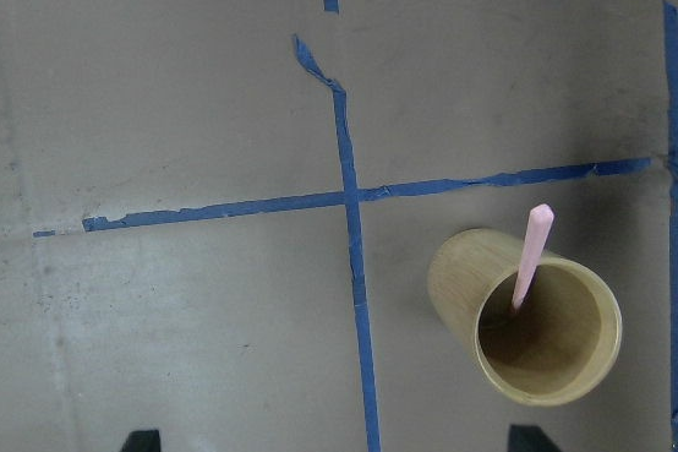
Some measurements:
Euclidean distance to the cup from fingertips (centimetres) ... 24.5
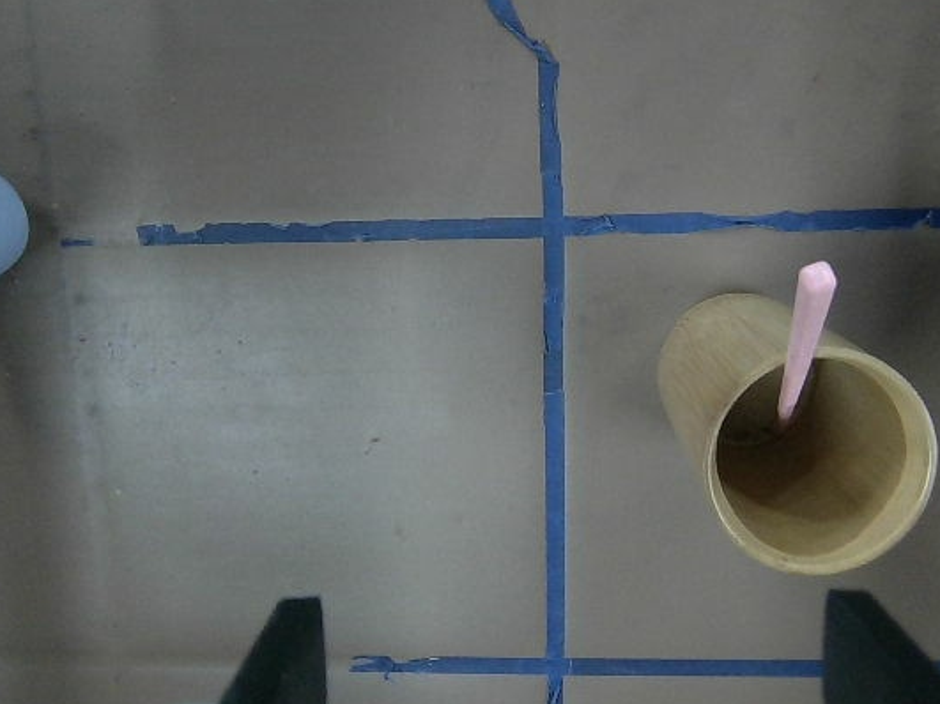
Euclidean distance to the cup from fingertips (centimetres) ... 21.1
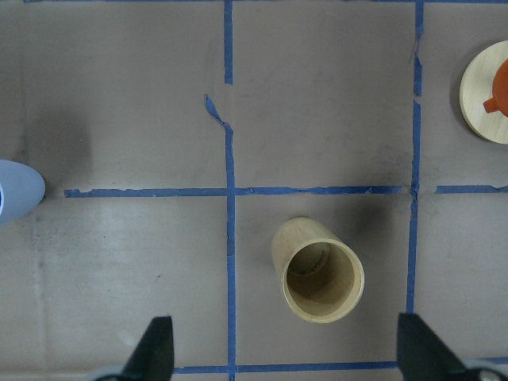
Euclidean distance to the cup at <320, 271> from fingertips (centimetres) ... 31.0
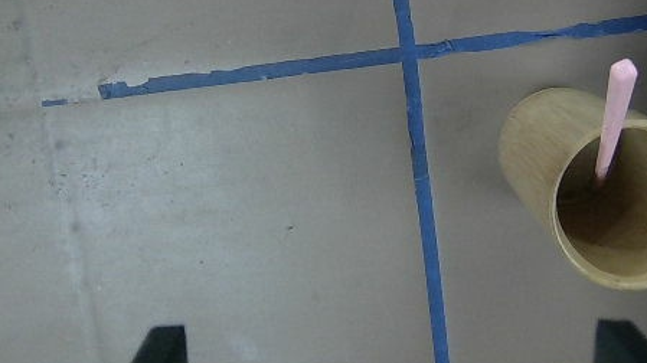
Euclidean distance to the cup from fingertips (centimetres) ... 25.2
